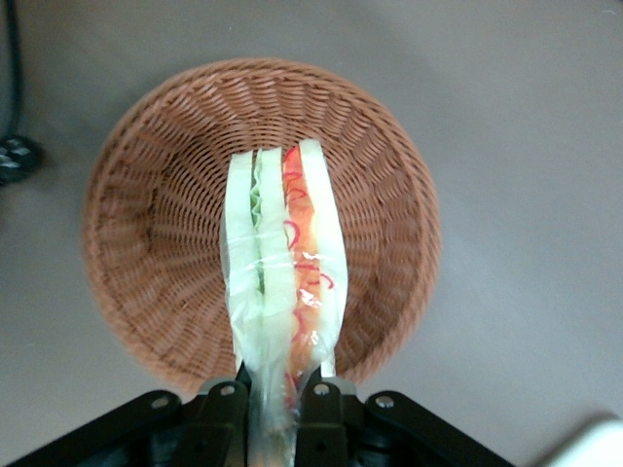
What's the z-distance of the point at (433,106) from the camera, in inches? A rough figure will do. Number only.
14

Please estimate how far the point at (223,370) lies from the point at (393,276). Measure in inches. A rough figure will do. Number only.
7

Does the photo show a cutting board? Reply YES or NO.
NO

